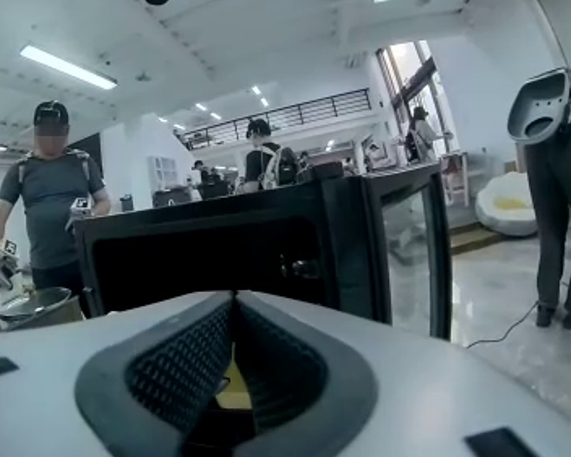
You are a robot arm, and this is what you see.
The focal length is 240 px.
[request] What's the camera's distance to pixel (x=164, y=89) (cm)? Leave out the unit.
[reply] 299
[request] Of pixel (x=12, y=188) and pixel (x=179, y=122), which has the smaller depth?
[reply] pixel (x=12, y=188)
[request] Check which of pixel (x=414, y=86) and pixel (x=17, y=148) is farther from the camera.
[reply] pixel (x=414, y=86)
[request] Range to pixel (x=161, y=85) (cm)? Leave out the unit.
[reply] 295
